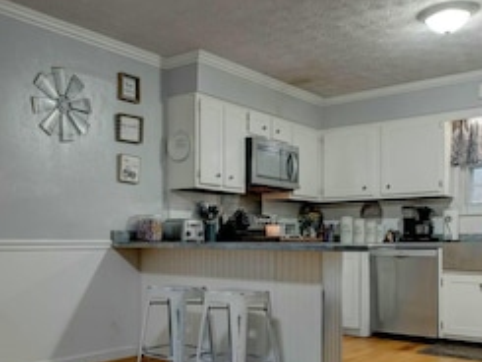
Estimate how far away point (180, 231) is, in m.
4.281
